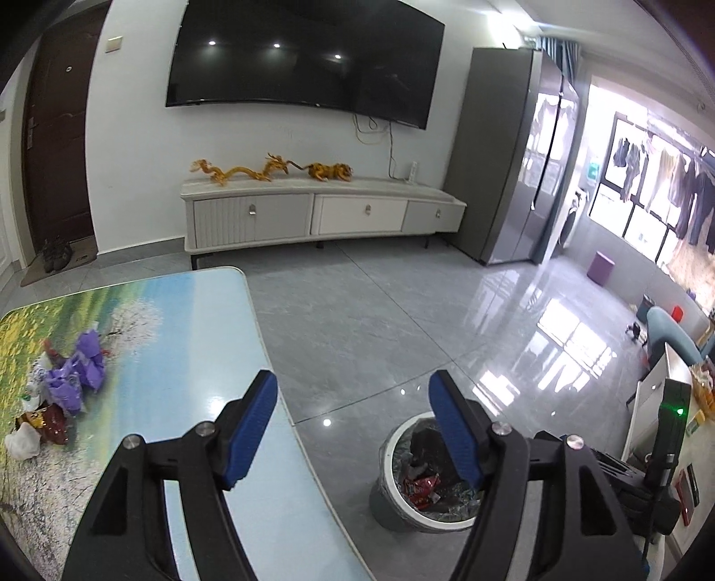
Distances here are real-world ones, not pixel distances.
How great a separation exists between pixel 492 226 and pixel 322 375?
1576mm

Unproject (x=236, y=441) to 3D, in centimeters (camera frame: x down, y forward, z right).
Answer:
(4.1, 6.7, -3.4)

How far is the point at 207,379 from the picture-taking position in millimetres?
255

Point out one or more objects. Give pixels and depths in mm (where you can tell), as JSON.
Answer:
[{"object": "white TV cabinet", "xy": [313, 215], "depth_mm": 1325}, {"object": "landscape-printed table", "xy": [215, 358], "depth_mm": 280}, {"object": "grey fridge", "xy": [514, 157], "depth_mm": 1408}, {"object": "bin", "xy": [384, 487], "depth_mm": 368}, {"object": "red-brown wrapper", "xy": [52, 423]}]

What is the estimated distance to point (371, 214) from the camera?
4.929 ft

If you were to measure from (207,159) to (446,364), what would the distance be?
57.75 inches

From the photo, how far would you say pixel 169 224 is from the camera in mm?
1201

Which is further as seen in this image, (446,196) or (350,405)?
(446,196)

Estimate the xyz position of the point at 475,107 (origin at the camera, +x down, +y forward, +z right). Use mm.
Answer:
(-1439, 1517, 903)

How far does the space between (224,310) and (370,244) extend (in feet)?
4.913

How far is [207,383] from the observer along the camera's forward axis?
0.251m

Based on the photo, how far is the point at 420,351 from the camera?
103.4 cm

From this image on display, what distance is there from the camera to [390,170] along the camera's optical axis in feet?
5.563

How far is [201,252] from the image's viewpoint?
1124 millimetres

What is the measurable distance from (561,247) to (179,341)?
3779mm

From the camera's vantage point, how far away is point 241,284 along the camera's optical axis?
1.307ft

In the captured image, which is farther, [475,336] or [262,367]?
[475,336]

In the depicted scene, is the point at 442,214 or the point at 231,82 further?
the point at 442,214
